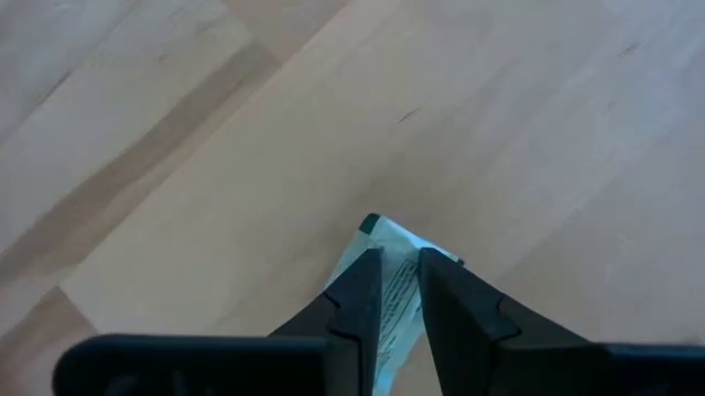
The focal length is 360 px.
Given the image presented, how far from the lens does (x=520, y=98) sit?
0.340 ft

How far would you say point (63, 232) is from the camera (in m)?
0.111

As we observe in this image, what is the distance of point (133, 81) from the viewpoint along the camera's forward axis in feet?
0.355

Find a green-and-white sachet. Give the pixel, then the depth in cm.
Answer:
[399,288], 10.3 cm

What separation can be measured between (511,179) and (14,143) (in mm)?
153

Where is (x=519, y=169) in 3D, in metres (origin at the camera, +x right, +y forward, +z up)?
(0.048, 0.105, 0.009)

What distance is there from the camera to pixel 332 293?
7.4 cm

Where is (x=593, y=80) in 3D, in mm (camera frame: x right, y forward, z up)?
(69, 103, 35)

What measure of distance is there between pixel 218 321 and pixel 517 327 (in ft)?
0.288

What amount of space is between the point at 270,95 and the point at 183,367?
8.6cm

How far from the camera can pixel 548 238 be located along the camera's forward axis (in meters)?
0.105

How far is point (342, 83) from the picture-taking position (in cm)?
10.6

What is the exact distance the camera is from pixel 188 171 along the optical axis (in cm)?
10.9

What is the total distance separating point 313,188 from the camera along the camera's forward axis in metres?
0.107

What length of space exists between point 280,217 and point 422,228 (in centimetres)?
4.3
